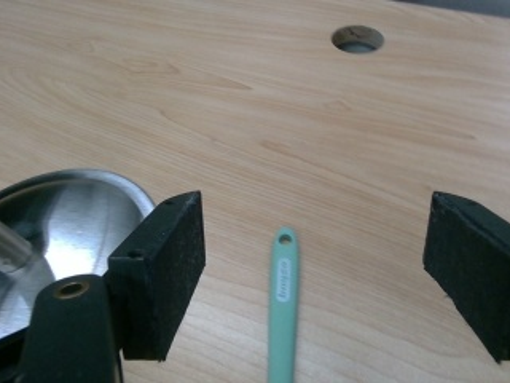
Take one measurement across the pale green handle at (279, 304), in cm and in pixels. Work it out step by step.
True size ≈ 1.4 cm
Edges: (269, 304), (296, 305)
Size in pixels = √((296 - 269)² + (305 - 304)²) = 27 px
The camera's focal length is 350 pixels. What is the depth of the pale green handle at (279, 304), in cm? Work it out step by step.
Depth = focal length · true size / size in pixels = 350 · 1.4 / 27 = 18.1 cm
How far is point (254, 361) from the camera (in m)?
0.167
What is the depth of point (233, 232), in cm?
21.0
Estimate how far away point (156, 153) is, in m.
0.250
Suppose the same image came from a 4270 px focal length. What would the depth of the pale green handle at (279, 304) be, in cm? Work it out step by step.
Depth = focal length · true size / size in pixels = 4270 · 1.4 / 27 = 221.4 cm
